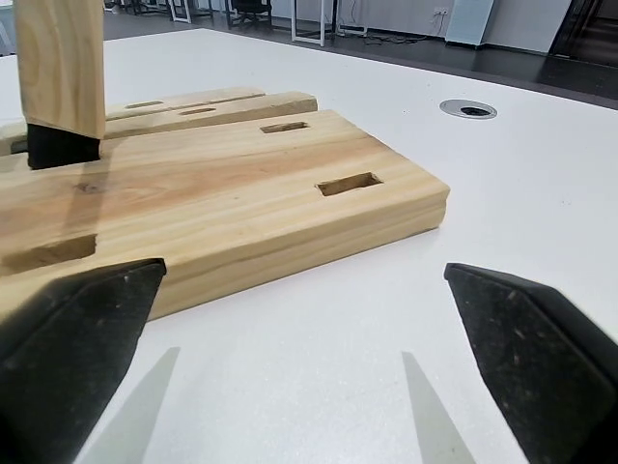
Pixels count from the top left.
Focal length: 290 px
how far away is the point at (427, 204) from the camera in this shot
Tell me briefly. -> It's 16.3 centimeters away.
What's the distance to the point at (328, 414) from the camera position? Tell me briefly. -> I'd say 10.5 centimeters.
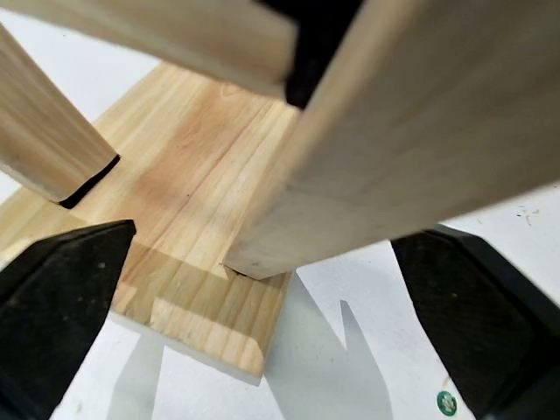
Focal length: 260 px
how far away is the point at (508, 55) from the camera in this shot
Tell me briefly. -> It's 2.4 centimeters away.
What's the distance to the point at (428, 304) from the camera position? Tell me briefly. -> I'd say 7.3 centimeters.
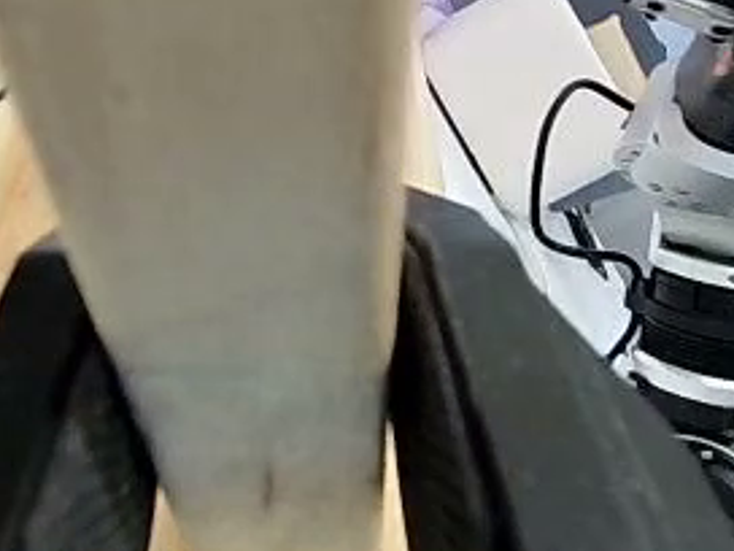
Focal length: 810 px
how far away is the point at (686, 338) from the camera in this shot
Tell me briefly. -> It's 40.8 centimeters away.
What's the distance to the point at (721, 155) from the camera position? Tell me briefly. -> I'd say 33.4 centimeters.
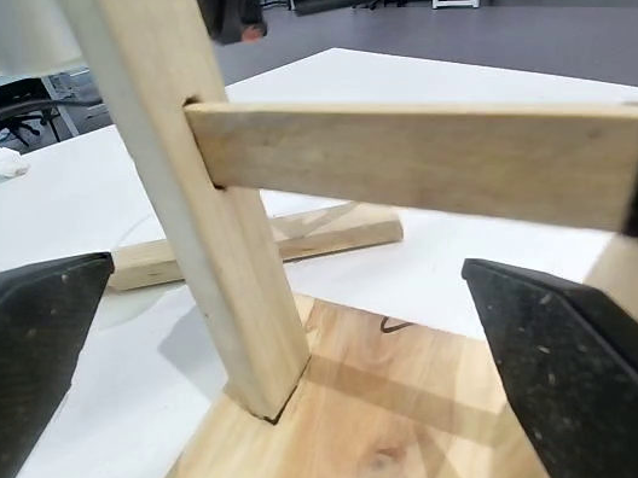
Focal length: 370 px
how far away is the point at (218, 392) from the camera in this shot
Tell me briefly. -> It's 18.3 centimeters away.
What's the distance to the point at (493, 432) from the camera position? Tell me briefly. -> I'd say 14.3 centimeters.
